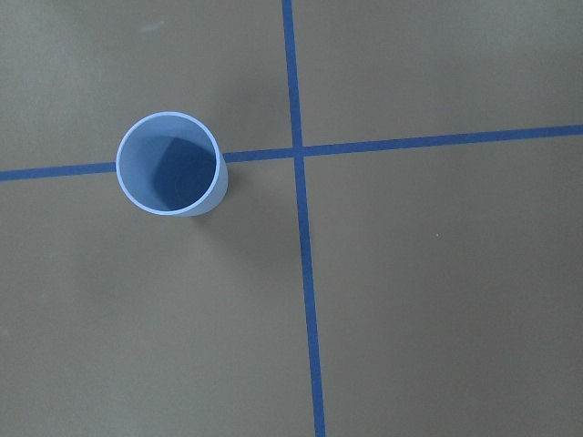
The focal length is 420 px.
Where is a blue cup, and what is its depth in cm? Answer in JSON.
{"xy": [170, 167], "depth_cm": 40.7}
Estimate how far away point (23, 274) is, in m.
0.42
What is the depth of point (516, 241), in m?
0.42
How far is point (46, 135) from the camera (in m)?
0.43
